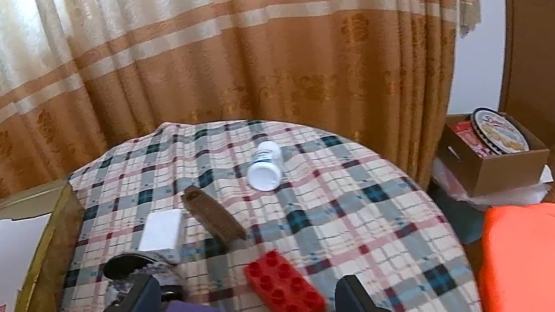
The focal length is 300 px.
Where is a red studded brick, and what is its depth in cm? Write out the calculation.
Position in the image: (287, 295)
Edges: (265, 305), (303, 276)
Apparent span = √((303 − 265)² + (305 − 276)²) = 48 px
Physical span ≈ 3.3 cm
Distance = focal length × physical span ÷ apparent span = 300 × 3.3 ÷ 48 = 20.6 cm
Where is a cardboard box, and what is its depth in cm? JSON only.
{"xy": [494, 167], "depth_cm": 62.2}
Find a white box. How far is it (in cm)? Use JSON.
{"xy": [161, 230], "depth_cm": 27.0}
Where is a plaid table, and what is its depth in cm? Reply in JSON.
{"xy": [364, 206], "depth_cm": 25.5}
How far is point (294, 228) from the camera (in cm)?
26.2
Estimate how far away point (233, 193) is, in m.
0.316
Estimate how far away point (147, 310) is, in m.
0.098
